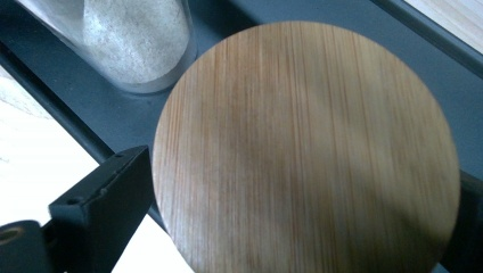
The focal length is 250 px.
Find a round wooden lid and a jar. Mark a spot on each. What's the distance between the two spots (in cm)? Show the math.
Round wooden lid: pixel (305, 162), depth: about 5.2 cm
Jar: pixel (131, 36), depth: about 9.5 cm
Gap in the image plane: about 7.1 cm
Depth gap = 9.5 - 5.2 = 4.3 cm
Straight-line distance = sqrt(gap in the image plane^2 + depth gap^2) = sqrt(7.1^2 + 4.3^2) = 8.3 cm
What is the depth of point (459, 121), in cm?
15.0
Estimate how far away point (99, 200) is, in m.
0.063
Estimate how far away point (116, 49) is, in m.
0.099
